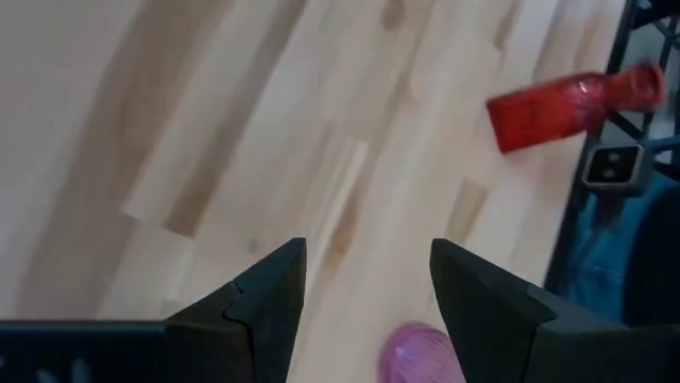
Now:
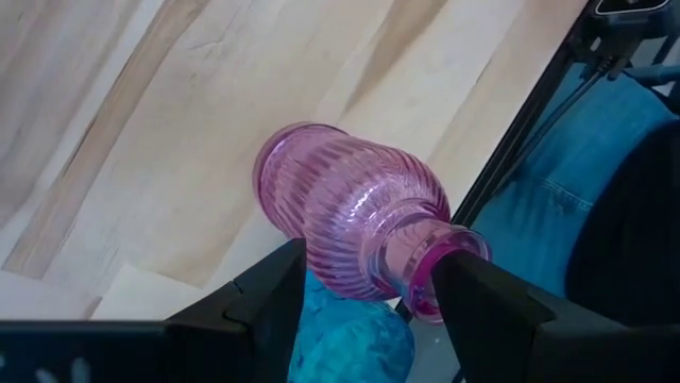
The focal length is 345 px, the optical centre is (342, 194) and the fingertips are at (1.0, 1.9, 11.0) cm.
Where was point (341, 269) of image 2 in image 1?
out of view
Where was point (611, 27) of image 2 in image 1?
[600, 190]
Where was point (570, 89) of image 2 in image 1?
[584, 239]
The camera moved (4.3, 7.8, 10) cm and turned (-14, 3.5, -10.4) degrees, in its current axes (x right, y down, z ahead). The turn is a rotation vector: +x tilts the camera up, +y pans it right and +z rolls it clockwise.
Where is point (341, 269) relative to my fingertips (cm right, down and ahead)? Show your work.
Same point in image 1: out of view, so can't triangulate
Depth ≈ 12.1 cm
Right of the camera = (x - centre x) * depth / focal length = (341 - 342) * 12.1 / 345 = 0.0 cm
Down from the camera = (y - centre y) * depth / focal length = (269 - 194) * 12.1 / 345 = 2.6 cm
Offset = (right, down, depth) - fingertips = (0.0, 2.6, 12.1) - (1.0, 1.9, 11.0) = (-1.0, 0.7, 1.1) cm
Would closing now pinch that exact spot? maybe
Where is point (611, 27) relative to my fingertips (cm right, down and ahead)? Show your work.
Same point in image 1: (600, 190)
Lens distortion: small
With the camera's turn undone = (600, 190) rotated by (14, -3.5, 10.4) degrees = (577, 151)
Disparity in y = 151 - 27 = 124 px
Pixels from centre = 151 - 194 = -43 px
Depth = (focal length * move down - pixels from centre * move ahead) / disparity = (345 * 7.8 - (-43) * 10) / 124 = (2691 - (-430)) / 124 = 3121 / 124 = 25.2 cm
Right of the camera ≈ 19.9 cm
Down from the camera ≈ -12.4 cm
Offset = (right, down, depth) - fingertips = (19.9, -12.4, 25.2) - (1.0, 1.9, 11.0) = (18.9, -14.3, 14.2) cm
Would closing now pinch that exact spot? no
